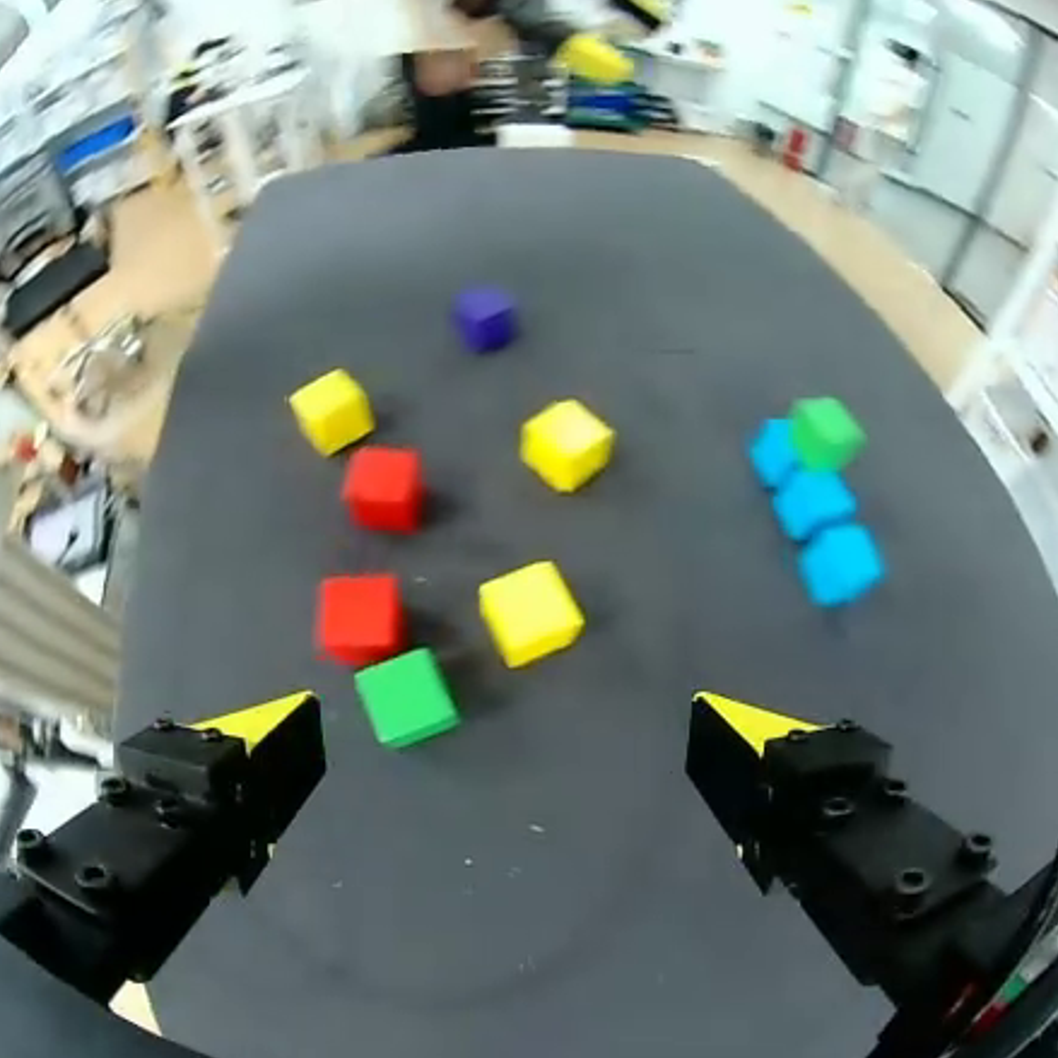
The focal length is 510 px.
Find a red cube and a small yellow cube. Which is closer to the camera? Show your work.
Red cube: at (381, 485), depth ≈ 22.8 cm
Small yellow cube: at (333, 413), depth ≈ 25.4 cm
Depths: 22.8 < 25.4
Closer to the camera: red cube
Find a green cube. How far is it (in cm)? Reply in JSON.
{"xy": [403, 695], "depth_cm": 17.8}
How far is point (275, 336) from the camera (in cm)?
33.0
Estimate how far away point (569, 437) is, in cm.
24.9
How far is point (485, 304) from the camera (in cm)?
30.8
